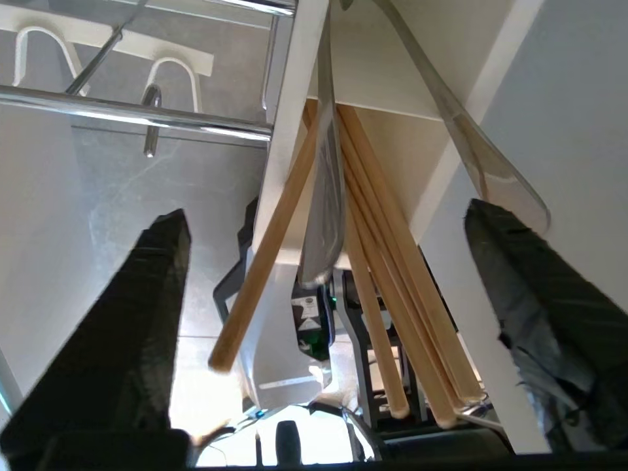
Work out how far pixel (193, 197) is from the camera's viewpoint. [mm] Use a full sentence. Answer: From the viewpoint of this photo, pixel (193, 197) is 860 mm away.
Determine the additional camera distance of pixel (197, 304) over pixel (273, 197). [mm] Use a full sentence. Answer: Taking pixel (273, 197) as the reference, pixel (197, 304) is farther away by 891 mm.
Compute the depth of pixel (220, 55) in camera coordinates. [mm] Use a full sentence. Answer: From the lens, pixel (220, 55) is about 659 mm away.
